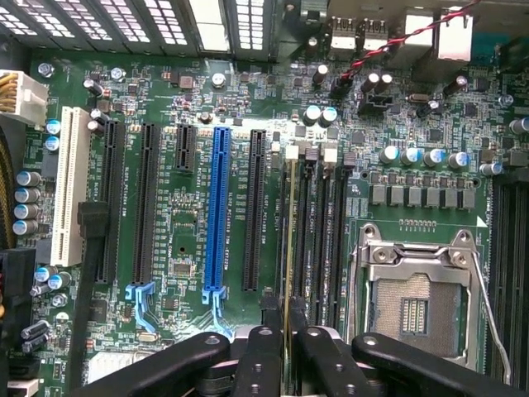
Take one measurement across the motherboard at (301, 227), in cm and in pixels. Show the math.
True size ~ 26.9 cm
Edge pixels: (22, 222), (490, 231)
Size in pixels = sqrt((490 - 22)**2 + (231 - 222)**2) = 468 px
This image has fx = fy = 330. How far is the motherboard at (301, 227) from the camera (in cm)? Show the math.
Depth = focal length * true size / size in pixels = 330 * 26.9 / 468 = 19.0 cm
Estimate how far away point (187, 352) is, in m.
0.090
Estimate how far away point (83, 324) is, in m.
0.177
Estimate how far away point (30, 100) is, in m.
0.170
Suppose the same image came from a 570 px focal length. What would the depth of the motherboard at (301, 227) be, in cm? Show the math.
Depth = focal length * true size / size in pixels = 570 * 26.9 / 468 = 32.8 cm
